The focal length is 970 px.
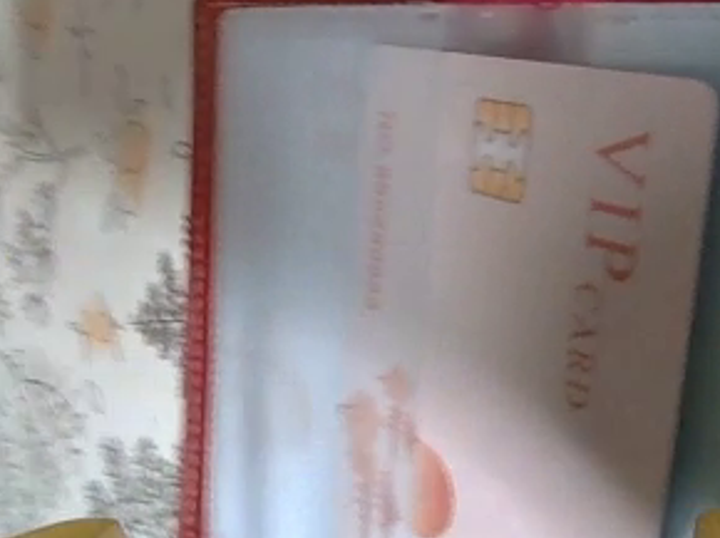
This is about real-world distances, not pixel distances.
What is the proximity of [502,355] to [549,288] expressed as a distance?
12 millimetres

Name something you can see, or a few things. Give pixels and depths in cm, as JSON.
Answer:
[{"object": "pale pink card", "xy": [517, 365], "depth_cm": 12.3}]

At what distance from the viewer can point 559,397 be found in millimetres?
118

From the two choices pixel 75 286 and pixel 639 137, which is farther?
pixel 75 286

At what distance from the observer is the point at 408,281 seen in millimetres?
137

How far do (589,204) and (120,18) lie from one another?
0.13 m

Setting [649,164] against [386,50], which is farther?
[386,50]

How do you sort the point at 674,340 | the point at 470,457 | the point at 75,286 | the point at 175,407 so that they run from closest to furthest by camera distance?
the point at 674,340 < the point at 470,457 < the point at 175,407 < the point at 75,286

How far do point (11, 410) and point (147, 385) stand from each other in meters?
0.08

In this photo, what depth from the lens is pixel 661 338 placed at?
0.11 meters

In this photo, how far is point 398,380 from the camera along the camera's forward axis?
0.14 metres

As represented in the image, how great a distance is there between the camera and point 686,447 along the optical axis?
0.11 m

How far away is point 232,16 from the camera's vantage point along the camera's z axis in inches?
6.65

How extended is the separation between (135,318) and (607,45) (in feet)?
0.42

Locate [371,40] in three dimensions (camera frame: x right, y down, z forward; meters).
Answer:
(0.002, -0.034, 0.141)

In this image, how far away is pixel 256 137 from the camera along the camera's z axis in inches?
6.52

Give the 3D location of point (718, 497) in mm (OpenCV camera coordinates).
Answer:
(39, 24, 105)

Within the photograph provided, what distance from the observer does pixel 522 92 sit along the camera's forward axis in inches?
4.70
